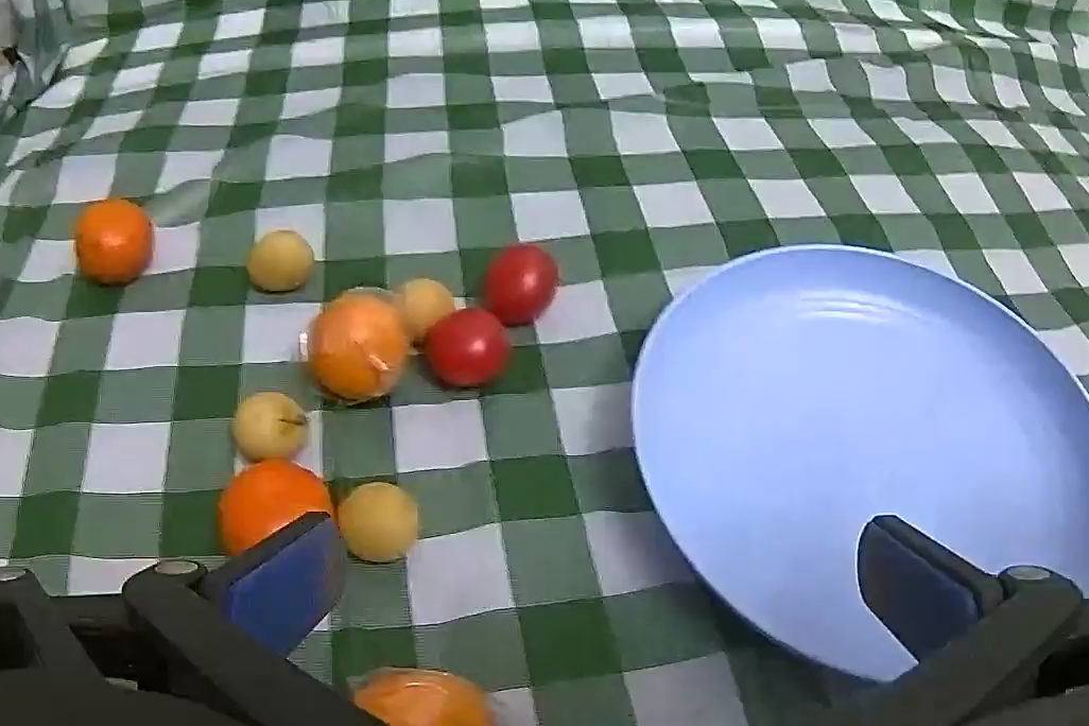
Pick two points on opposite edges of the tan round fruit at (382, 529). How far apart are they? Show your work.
Actual span ≈ 2.6 cm
Edge pixels: (367, 484), (392, 560)
Apparent span = √((392 − 367)² + (560 − 484)²) = 80 px
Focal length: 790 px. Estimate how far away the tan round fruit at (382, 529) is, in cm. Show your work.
Depth = focal length × actual span / apparent span = 790 × 2.6 / 80 = 25.7 cm
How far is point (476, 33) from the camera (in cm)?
48.2
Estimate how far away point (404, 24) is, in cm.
48.8
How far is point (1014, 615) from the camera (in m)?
0.078
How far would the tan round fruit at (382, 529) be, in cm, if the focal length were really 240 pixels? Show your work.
Depth = focal length × actual span / apparent span = 240 × 2.6 / 80 = 7.8 cm
